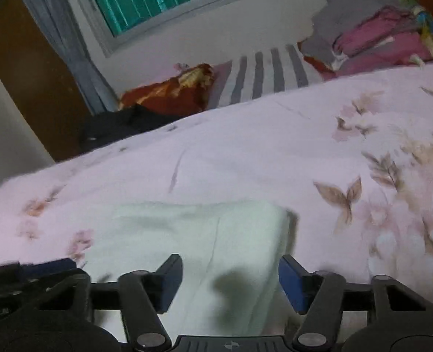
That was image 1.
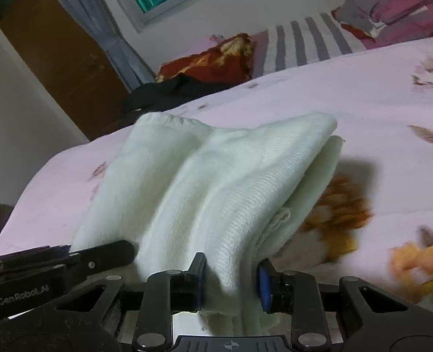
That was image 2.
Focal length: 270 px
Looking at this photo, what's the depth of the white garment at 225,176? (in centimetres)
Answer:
Approx. 18.0 centimetres.
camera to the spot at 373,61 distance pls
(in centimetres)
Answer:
Approx. 34.4 centimetres.
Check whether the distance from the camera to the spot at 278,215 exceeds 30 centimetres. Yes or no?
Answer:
No.
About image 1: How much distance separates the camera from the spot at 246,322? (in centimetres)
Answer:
Approx. 13.0 centimetres.
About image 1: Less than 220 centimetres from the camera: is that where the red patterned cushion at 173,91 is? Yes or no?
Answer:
Yes.
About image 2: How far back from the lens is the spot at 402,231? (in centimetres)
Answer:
Approx. 17.9 centimetres.
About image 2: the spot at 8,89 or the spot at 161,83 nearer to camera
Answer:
The spot at 161,83.
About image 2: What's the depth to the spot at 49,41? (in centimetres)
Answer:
Approx. 171.1 centimetres.
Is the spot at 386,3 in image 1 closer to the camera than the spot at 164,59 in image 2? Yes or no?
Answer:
Yes.
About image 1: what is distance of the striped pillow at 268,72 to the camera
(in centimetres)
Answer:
Approx. 119.2 centimetres.
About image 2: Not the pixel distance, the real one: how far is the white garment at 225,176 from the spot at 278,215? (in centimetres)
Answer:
Approx. 5.3 centimetres.
